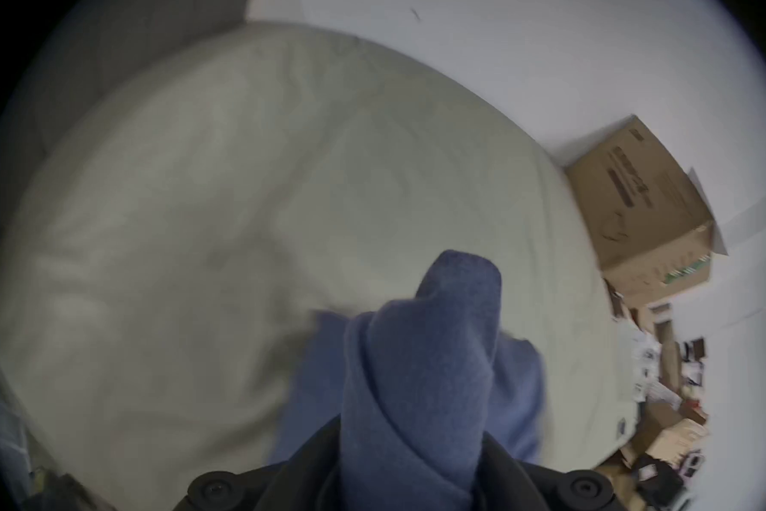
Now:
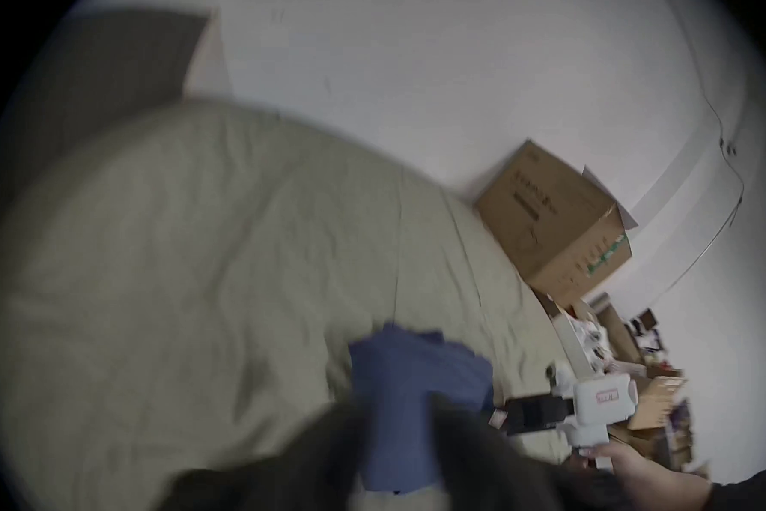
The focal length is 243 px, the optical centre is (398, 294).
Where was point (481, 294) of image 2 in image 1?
[556, 278]
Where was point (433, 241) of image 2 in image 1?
[517, 205]
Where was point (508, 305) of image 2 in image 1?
[579, 295]
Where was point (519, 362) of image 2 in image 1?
[572, 366]
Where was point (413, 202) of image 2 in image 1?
[501, 155]
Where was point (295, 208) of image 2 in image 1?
[364, 145]
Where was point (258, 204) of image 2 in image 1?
[320, 137]
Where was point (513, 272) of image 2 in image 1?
[591, 257]
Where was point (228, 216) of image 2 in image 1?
[282, 149]
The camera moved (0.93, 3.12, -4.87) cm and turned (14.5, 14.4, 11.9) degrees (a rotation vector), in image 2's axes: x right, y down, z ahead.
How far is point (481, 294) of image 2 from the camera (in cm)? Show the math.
Match in image 1: (556, 278)
Lens distortion: too large to triangulate
Depth by eye: about 54.6 cm
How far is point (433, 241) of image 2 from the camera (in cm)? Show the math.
Match in image 1: (517, 205)
Lens distortion: too large to triangulate
Depth by eye: about 57.0 cm
